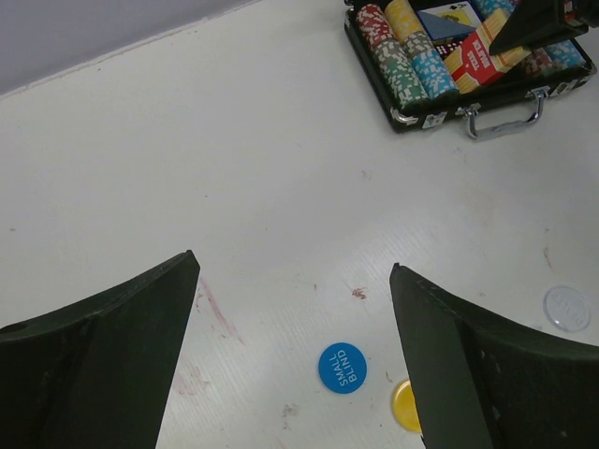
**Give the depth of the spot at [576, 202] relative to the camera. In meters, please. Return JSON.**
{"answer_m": 0.460}

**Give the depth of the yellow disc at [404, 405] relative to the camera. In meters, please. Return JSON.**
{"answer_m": 0.366}

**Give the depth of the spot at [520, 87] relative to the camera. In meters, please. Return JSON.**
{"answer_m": 0.480}

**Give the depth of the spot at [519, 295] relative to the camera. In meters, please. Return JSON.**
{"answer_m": 0.414}

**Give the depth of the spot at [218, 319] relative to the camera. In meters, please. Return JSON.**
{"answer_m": 0.396}

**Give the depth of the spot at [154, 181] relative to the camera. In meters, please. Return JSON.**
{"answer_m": 0.457}

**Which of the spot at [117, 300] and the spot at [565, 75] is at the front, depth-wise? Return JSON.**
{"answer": "spot at [117, 300]"}

